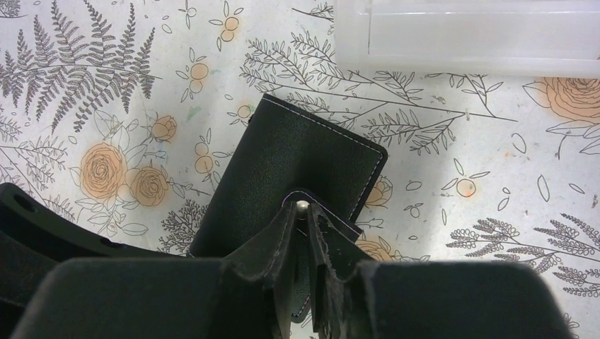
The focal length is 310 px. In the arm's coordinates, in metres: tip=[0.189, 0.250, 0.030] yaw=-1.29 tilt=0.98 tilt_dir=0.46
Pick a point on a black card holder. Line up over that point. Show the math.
Black card holder: at (296, 151)
Going straight down, the gripper lands at: (302, 210)
Gap right in the image ~ -0.004 m
Gap up in the image ~ 0.030 m
Image right, in the arm's axes = (cos(yaw), sin(yaw)) = (cos(-1.29), sin(-1.29)) = (0.277, -0.961)
Image up, in the arm's axes = (-sin(yaw), cos(yaw)) = (0.961, 0.277)
Move = gap right * image right + gap up * image up = -0.004 * (0.277, -0.961) + 0.030 * (0.961, 0.277) = (0.028, 0.012) m
Goal = tip + move = (0.189, 0.250) + (0.028, 0.012) = (0.217, 0.262) m
Length of the move = sqrt(0.028**2 + 0.012**2) = 0.030 m
Lined up before the move (within 0.02 m)? 0.030 >= 0.02, so no
